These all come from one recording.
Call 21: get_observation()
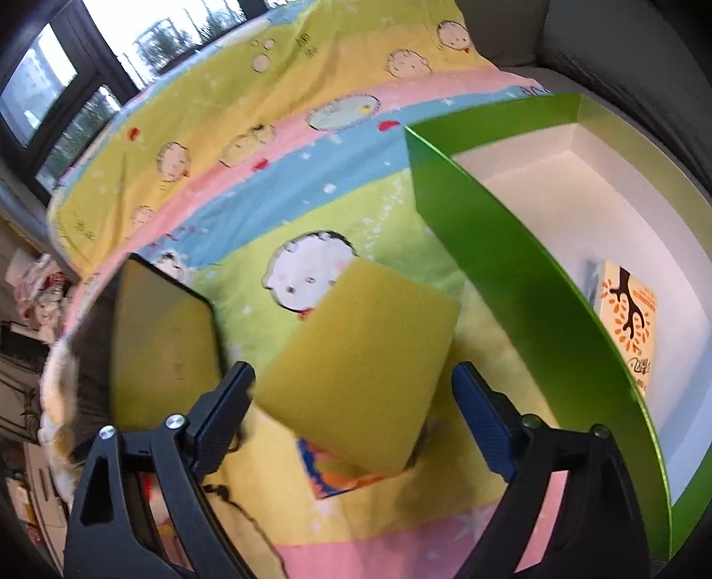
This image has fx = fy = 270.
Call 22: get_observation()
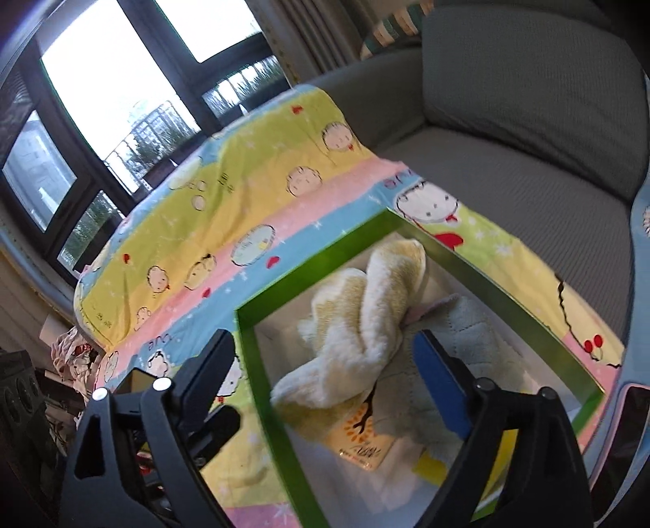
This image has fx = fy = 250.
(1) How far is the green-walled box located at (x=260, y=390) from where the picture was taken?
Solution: 18.5 cm
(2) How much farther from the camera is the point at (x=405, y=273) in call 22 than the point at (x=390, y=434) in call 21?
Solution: 11.4 cm
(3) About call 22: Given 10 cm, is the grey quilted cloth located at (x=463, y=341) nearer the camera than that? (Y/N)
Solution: N
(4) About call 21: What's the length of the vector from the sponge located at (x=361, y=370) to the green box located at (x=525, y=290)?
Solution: 7.5 cm
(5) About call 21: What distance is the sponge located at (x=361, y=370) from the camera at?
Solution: 10.3 cm
